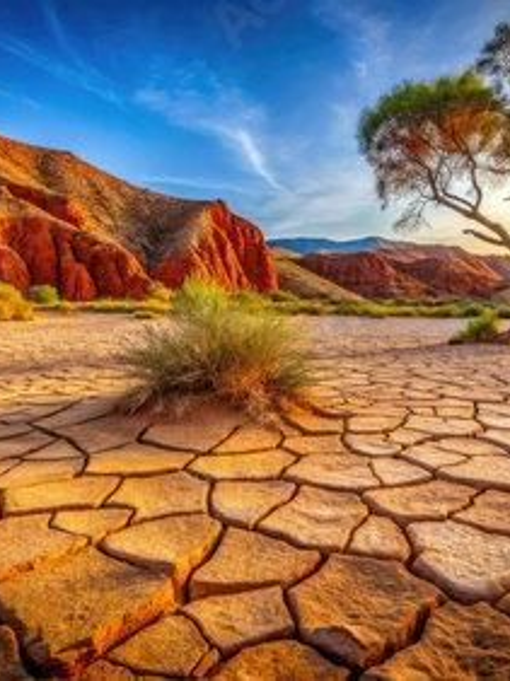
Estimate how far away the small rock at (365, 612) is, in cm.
115.8
